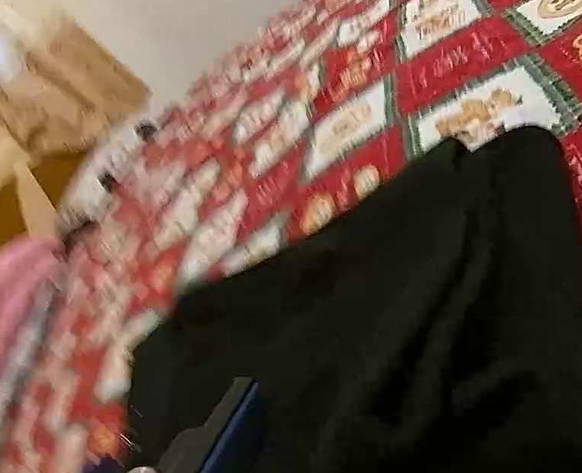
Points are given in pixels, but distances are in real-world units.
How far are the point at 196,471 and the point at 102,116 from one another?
6.306 feet

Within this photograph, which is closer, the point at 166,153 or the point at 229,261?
the point at 229,261

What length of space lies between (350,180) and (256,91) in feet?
1.634

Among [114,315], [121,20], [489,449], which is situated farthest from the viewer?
[121,20]

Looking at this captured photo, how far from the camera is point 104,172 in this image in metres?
1.316

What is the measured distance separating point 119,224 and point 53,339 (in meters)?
0.256

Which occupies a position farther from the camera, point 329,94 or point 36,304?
point 36,304

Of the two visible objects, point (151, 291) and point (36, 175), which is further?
point (36, 175)

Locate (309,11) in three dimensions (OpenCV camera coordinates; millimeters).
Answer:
(17, -471, 906)

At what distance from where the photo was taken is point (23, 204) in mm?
1411

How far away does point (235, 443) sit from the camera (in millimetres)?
98

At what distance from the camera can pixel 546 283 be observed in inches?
4.32

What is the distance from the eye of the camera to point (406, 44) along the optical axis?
386mm

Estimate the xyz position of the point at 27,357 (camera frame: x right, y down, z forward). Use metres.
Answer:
(-0.569, 0.234, 0.847)

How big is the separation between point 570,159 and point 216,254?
0.310 m

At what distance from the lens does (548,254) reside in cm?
11.6

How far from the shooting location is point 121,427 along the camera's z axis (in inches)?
13.34

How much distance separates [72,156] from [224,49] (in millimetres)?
983

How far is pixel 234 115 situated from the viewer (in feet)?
2.315

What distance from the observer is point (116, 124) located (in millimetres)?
1806

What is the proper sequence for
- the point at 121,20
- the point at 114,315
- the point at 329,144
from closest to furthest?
1. the point at 329,144
2. the point at 114,315
3. the point at 121,20

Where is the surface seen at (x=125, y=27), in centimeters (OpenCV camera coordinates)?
(-91.7, -106.5, 216.6)

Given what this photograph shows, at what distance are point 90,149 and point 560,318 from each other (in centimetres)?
185.7
